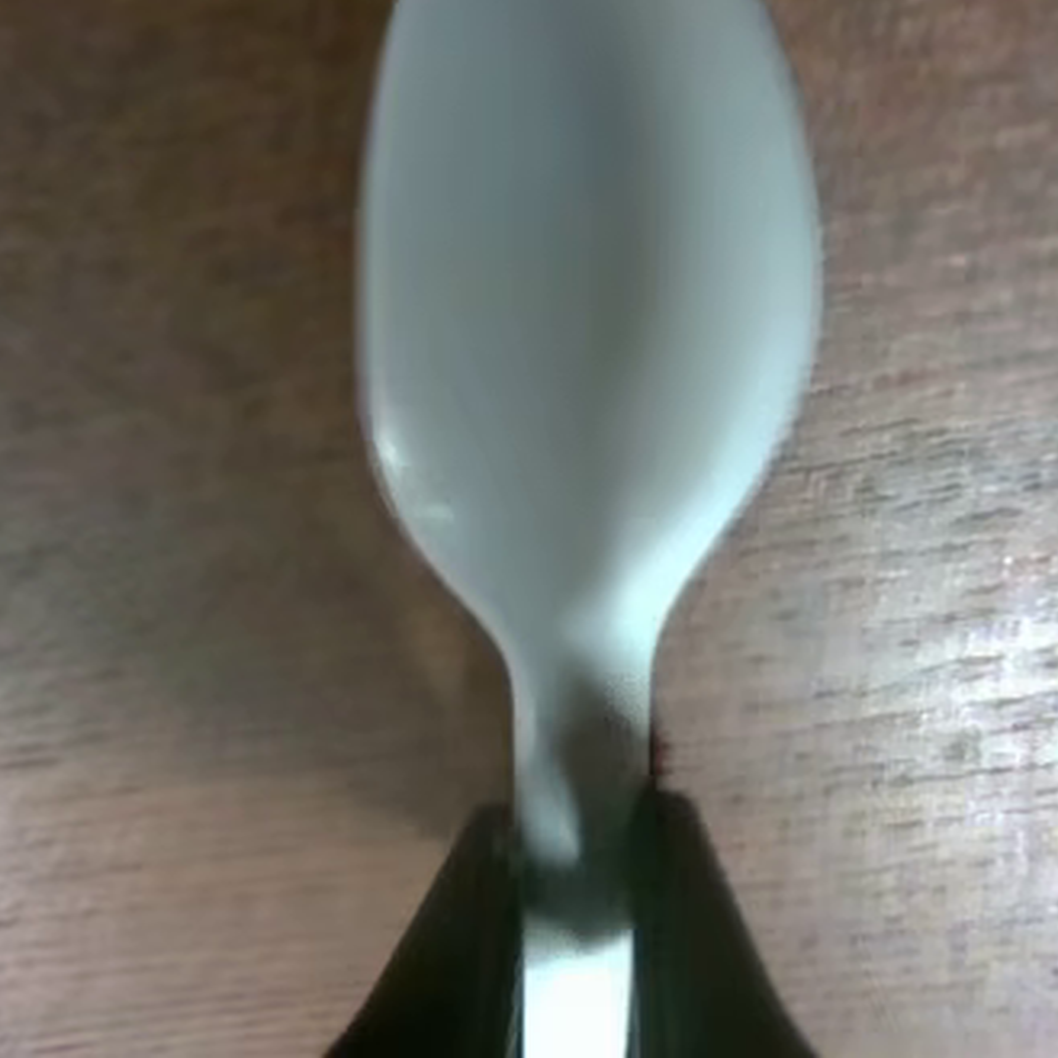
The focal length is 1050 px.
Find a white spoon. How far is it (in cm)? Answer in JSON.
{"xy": [586, 194], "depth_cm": 7.0}
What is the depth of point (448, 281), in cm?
7.3
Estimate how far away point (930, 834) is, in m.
0.101
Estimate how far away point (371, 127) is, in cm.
7.1
